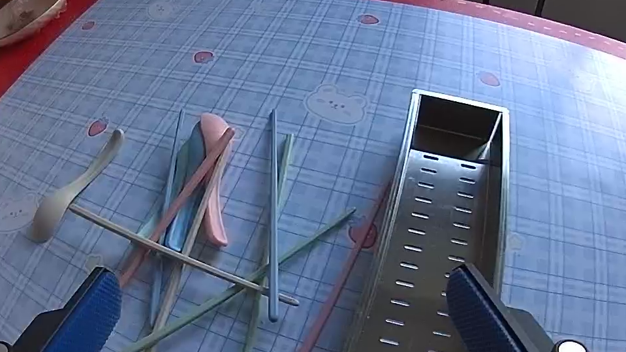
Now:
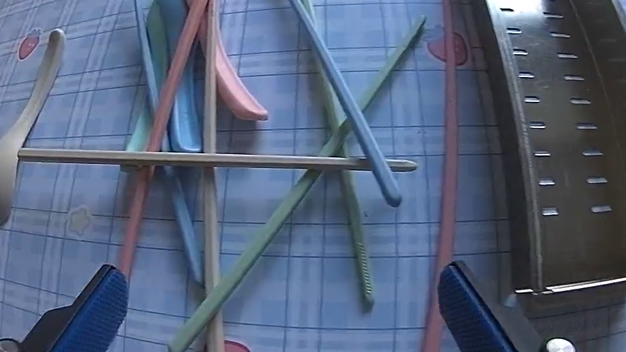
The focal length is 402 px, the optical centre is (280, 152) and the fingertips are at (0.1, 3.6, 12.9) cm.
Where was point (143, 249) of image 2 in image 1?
[126, 295]
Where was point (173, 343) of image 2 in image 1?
out of view
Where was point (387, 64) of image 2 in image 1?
[314, 234]
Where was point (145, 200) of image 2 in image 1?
[138, 267]
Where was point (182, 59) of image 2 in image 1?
[189, 190]
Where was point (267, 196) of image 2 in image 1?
[210, 291]
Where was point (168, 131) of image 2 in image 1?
[166, 231]
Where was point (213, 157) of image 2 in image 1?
[184, 258]
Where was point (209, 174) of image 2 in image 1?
[180, 266]
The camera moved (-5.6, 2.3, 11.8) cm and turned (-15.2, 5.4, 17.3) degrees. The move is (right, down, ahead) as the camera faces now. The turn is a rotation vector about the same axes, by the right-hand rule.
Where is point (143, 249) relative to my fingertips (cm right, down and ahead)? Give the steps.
In image 1: (126, 295)
Lens distortion: too large to triangulate
Depth by eye ≈ 20.3 cm
Right of the camera ≈ -7.4 cm
Down from the camera ≈ 5.2 cm
Offset = (right, down, depth) - fingertips = (-7.4, 5.2, 20.3) - (0.1, 3.6, 12.9) = (-7.5, 1.6, 7.4) cm
Between the fingers? no
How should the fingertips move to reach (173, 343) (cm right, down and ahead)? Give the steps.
In image 1: out of view, so can't triangulate
Depth by eye ≈ 16.5 cm
Right of the camera ≈ -4.9 cm
Down from the camera ≈ 8.8 cm
Offset = (right, down, depth) - fingertips = (-4.9, 8.8, 16.5) - (0.1, 3.6, 12.9) = (-5.0, 5.2, 3.6) cm
Between the fingers? no
